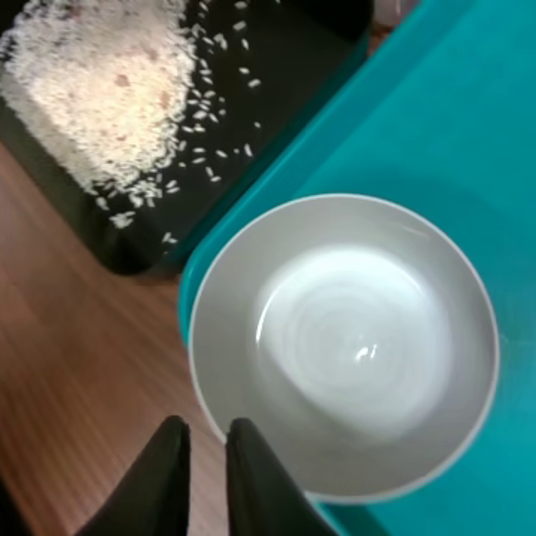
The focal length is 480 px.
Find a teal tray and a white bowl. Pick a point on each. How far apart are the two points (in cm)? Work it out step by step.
Teal tray: at (480, 128), depth ≈ 22.6 cm
White bowl: at (344, 328), depth ≈ 23.1 cm
Offset across the image ≈ 11.3 cm
Depth offset = 23.1 - 22.6 = 0.5 cm
Total distance = √(offset across the image² + depth offset²) = √(11.3² + 0.5²) = 11.3 cm
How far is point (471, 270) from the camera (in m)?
0.174
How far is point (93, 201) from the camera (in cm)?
30.9
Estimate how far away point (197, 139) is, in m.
0.286
